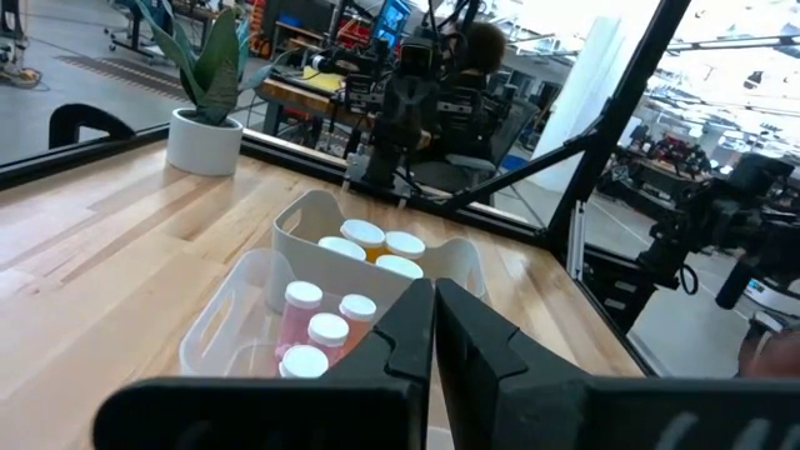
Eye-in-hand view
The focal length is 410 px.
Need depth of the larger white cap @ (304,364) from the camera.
23.8 centimetres
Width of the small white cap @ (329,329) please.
2.8 centimetres
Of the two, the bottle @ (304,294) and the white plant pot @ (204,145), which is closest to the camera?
the bottle
